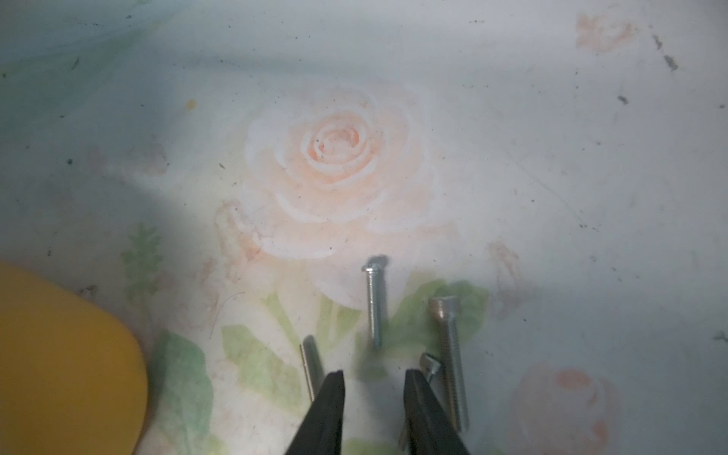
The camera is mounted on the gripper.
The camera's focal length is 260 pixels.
Is the gripper to the left of the silver-grey metal screw at 443,305 in the image? Yes or no? Yes.
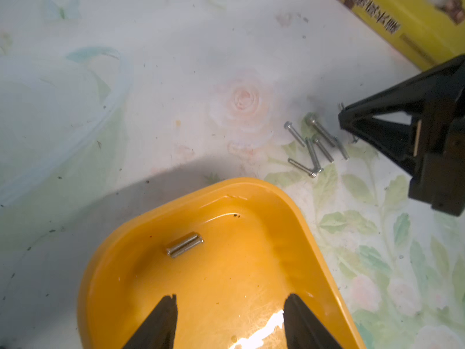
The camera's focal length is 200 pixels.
Is the gripper to the left of the silver-grey metal screw at 289,127 in the image? Yes or no? Yes.
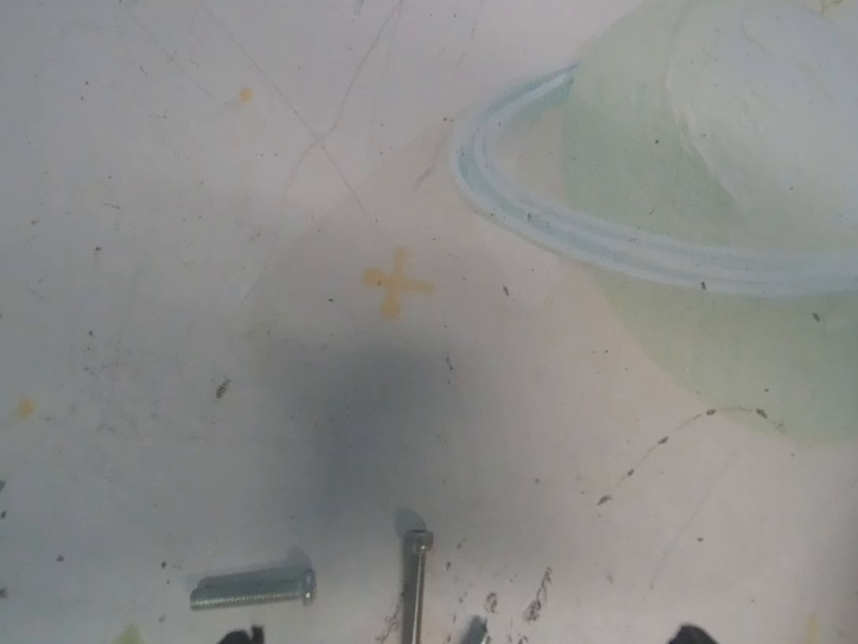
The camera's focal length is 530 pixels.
Is the gripper to the left of the screw at 266,586 in the image? Yes or no? No.
